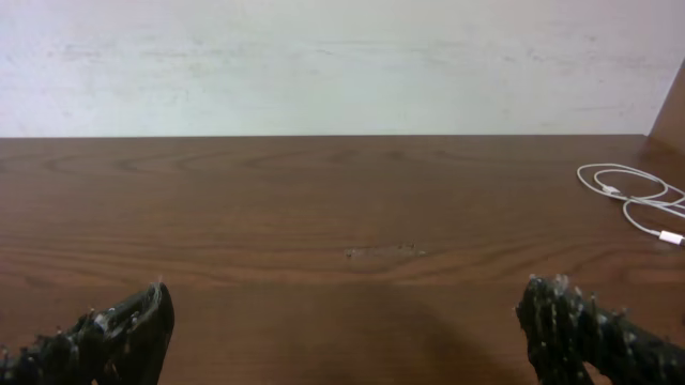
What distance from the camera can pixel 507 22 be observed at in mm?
526

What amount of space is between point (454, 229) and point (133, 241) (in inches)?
13.94

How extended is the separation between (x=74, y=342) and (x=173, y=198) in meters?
0.42

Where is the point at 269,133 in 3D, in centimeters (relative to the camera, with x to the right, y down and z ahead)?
(-12.3, -10.1, 61.4)

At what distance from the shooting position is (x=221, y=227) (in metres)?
0.40

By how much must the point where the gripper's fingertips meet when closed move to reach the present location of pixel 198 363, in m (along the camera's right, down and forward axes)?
(-0.105, 0.094, 0.163)

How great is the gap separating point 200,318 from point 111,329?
244mm

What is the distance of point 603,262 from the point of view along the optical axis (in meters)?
0.34

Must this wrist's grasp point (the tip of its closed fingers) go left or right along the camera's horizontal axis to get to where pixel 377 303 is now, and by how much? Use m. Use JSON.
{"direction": "right", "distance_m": 0.034}

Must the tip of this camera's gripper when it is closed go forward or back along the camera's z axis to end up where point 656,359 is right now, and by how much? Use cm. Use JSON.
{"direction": "back", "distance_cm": 3.9}

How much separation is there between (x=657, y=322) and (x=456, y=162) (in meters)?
0.30

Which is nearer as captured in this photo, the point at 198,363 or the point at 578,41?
the point at 198,363

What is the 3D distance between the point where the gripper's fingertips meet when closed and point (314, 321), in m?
0.21

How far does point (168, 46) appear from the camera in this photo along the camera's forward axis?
0.54m

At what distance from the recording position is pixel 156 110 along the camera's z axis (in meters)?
0.59

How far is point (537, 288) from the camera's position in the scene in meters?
0.09

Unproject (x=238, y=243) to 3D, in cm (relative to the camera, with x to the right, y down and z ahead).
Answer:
(-10.8, 5.7, 37.3)

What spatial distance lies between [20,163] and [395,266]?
1.941ft

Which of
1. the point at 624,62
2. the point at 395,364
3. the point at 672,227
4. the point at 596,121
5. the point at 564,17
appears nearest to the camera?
the point at 395,364

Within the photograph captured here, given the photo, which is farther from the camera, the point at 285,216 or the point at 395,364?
the point at 285,216

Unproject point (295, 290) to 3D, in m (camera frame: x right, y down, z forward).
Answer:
(-0.039, 0.091, 0.317)

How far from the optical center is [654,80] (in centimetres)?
57.2

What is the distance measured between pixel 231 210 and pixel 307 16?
0.31 meters

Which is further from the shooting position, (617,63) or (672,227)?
(617,63)

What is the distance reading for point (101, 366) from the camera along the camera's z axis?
6.8 centimetres

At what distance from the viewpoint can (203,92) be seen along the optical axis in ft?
1.89

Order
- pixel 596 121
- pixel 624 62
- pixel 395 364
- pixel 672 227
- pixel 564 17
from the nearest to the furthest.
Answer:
pixel 395 364 < pixel 672 227 < pixel 564 17 < pixel 624 62 < pixel 596 121
